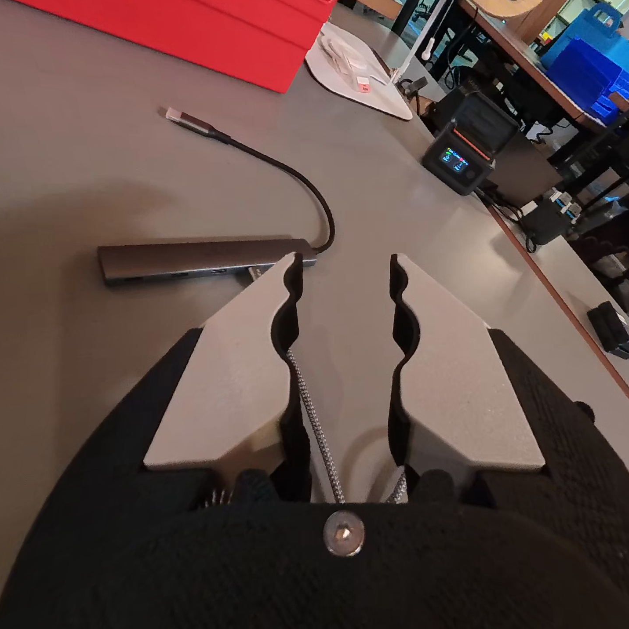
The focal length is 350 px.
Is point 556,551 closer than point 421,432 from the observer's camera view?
Yes

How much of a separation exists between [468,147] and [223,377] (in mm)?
416

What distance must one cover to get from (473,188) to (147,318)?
39.4 cm

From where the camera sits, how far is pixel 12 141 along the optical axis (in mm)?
199

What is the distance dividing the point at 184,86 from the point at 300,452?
0.294 meters

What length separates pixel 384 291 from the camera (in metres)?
0.267

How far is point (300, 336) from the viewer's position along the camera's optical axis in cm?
21.4

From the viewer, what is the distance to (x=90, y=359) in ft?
0.533

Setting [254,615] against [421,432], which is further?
[421,432]

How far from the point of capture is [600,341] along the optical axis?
385 millimetres

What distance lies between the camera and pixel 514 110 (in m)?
2.100

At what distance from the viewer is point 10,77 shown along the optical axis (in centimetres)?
21.9

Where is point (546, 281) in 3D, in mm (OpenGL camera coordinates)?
(283, 40, -403)

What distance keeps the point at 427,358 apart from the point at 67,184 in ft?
0.698

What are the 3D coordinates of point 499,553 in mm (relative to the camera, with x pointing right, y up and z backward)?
(25, -32, -48)

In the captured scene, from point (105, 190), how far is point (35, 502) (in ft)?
0.505

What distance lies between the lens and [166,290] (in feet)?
0.634

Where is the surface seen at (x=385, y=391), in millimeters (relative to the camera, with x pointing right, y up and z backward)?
(45, -47, -220)

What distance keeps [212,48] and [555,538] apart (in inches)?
15.03

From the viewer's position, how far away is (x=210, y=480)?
0.067 meters
